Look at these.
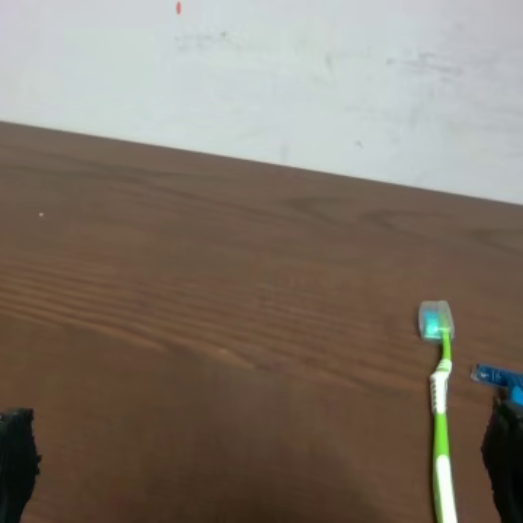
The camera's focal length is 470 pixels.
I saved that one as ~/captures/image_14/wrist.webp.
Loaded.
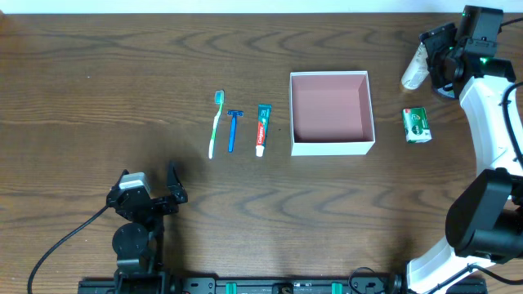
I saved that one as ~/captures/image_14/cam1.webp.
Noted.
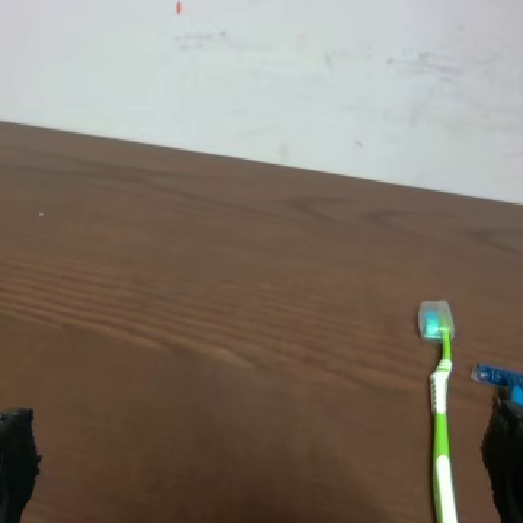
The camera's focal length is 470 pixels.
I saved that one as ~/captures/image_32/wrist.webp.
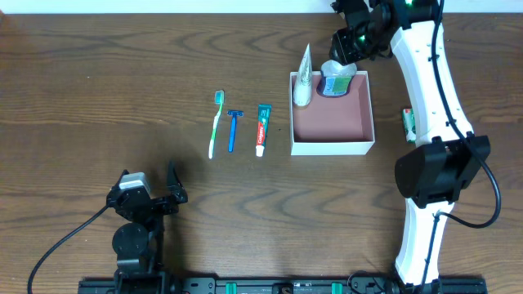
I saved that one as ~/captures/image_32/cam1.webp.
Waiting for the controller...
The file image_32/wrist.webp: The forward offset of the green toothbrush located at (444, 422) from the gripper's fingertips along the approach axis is 14.4 cm.
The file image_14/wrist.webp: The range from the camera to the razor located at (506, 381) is 32.2 cm.
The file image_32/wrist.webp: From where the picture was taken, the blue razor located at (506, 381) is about 32.2 cm away.
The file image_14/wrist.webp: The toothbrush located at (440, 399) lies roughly 24.3 cm from the fingertips.
